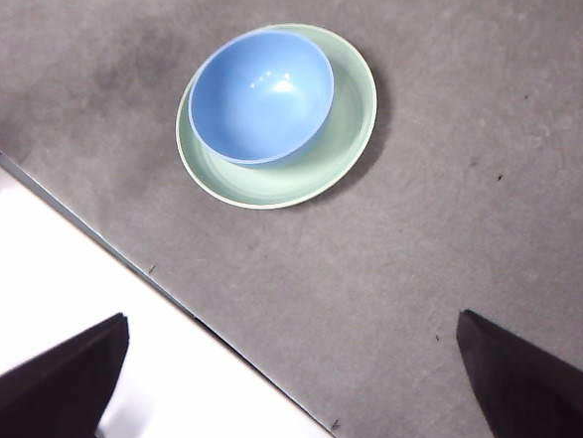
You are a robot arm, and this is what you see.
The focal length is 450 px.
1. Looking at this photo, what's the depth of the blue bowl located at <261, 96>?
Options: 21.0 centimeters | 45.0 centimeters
45.0 centimeters
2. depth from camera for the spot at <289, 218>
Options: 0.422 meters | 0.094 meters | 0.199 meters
0.422 meters
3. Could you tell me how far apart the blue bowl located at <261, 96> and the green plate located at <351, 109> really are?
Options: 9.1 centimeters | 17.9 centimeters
9.1 centimeters
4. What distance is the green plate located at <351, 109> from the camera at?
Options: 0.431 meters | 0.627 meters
0.431 meters
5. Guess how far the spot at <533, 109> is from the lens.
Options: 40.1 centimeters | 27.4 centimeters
40.1 centimeters
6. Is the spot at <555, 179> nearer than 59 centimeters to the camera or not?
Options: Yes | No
Yes
